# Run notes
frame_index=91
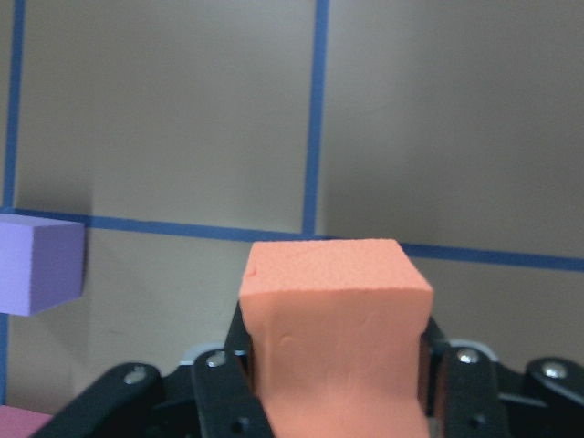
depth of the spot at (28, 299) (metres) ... 0.279
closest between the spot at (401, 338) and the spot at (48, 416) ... spot at (401, 338)
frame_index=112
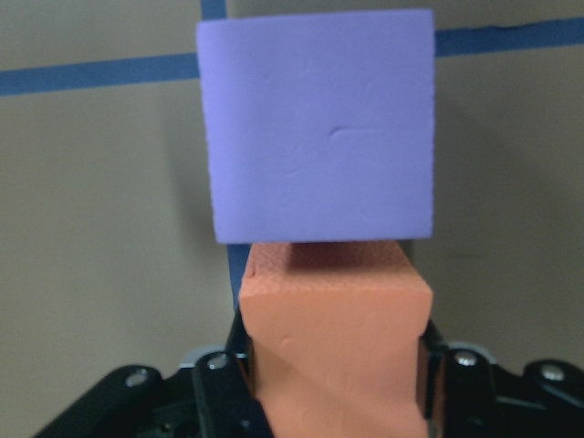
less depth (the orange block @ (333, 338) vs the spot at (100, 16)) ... orange block @ (333, 338)
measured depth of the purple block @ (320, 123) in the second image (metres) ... 0.111
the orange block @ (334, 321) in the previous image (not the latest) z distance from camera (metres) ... 0.131
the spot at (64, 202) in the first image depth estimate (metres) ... 0.321
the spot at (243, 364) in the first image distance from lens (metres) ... 0.116
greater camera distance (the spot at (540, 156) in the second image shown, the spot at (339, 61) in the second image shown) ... spot at (540, 156) in the second image shown
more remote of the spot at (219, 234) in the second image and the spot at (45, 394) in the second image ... spot at (45, 394) in the second image
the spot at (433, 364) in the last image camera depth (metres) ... 0.117
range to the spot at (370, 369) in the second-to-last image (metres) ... 0.134
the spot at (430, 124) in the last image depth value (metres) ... 0.109
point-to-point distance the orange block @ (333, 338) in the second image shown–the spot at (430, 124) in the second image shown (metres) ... 0.069
